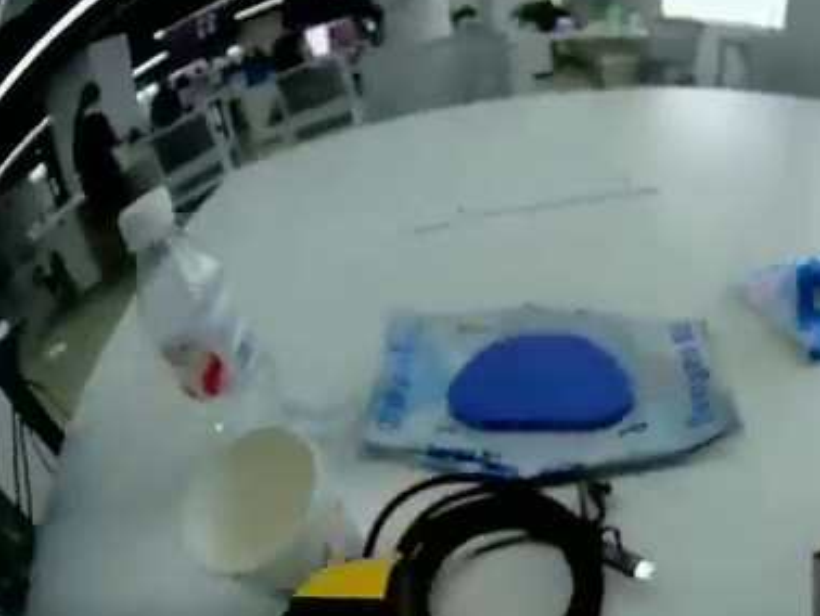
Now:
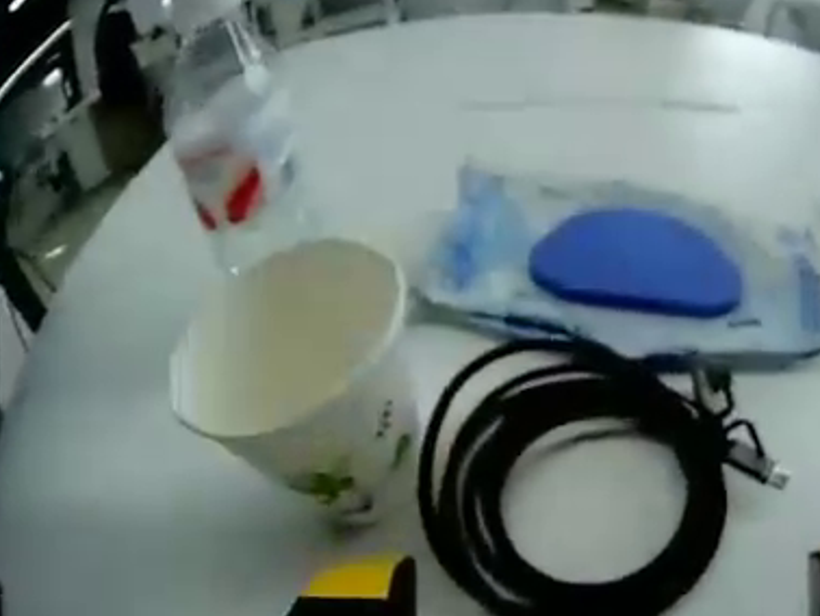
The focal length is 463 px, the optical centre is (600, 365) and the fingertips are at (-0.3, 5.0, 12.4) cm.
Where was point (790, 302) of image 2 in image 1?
[677, 401]
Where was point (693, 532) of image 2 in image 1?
[578, 614]
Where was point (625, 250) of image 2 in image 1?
[527, 376]
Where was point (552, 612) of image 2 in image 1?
out of view
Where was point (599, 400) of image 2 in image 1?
[499, 516]
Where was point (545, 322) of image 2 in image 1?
[459, 452]
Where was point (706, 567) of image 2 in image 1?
out of view
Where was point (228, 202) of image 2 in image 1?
[202, 379]
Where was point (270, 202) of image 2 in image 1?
[234, 377]
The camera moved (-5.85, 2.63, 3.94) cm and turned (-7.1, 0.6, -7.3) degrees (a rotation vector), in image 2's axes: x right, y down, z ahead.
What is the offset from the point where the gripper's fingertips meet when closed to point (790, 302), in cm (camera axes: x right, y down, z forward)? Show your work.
In image 1: (677, 401)
Lens distortion: too large to triangulate
Depth by eye ≈ 22.9 cm
Right of the camera ≈ 10.1 cm
Down from the camera ≈ -3.3 cm
Offset = (right, down, depth) - fingertips = (10.1, -3.3, 22.9) - (-0.3, 5.0, 12.4) = (10.4, -8.3, 10.5) cm
Would closing now pinch that exact spot? no
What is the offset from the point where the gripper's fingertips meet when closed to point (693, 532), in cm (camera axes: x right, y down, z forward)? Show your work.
In image 1: (578, 614)
Lens distortion: too large to triangulate
Depth by eye ≈ 15.1 cm
Right of the camera ≈ 3.2 cm
Down from the camera ≈ 5.8 cm
Offset = (right, down, depth) - fingertips = (3.2, 5.8, 15.1) - (-0.3, 5.0, 12.4) = (3.5, 0.8, 2.7) cm
Would closing now pinch that exact spot? no
